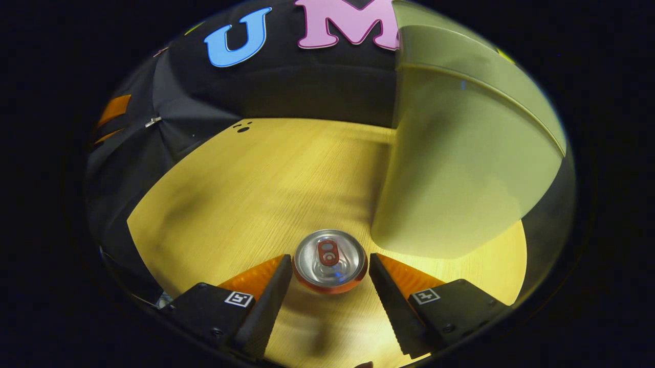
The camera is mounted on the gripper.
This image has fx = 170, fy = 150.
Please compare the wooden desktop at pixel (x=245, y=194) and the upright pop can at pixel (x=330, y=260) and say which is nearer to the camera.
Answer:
upright pop can
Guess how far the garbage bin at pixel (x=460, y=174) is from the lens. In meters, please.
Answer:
0.089
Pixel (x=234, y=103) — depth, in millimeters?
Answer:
559
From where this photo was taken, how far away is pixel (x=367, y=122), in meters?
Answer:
0.524
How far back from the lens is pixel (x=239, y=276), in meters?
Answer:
0.094
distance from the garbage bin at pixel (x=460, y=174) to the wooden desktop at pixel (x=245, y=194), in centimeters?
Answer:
35.1
